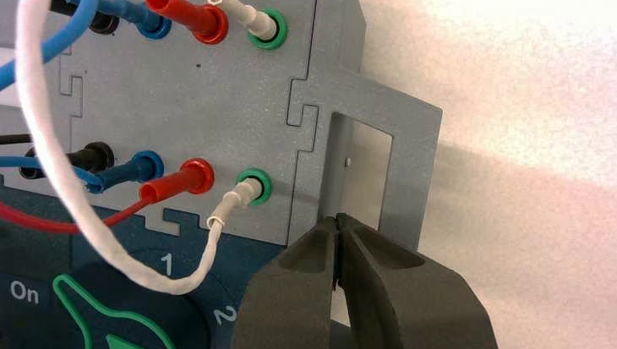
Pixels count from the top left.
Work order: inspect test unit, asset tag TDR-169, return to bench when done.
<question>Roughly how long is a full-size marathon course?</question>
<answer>About 42 kilometres.</answer>
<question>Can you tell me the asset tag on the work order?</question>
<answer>The asset tag is TDR-169.</answer>
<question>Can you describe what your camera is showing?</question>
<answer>My dark gripper fingers are in front of a grey panel with coloured plugs and cables, next to a dark blue dial marked 'On', '1' and '2', on a pale surface.</answer>
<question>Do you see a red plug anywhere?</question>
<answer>Yes, there are red plugs in the grey panel.</answer>
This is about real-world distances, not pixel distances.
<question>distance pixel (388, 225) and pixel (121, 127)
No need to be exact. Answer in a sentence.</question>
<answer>The estimated distance from pixel (121, 127) to pixel (388, 225) is 0.11 meters.</answer>
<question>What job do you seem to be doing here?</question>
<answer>Possibly handling a panel of plugged-in cables.</answer>
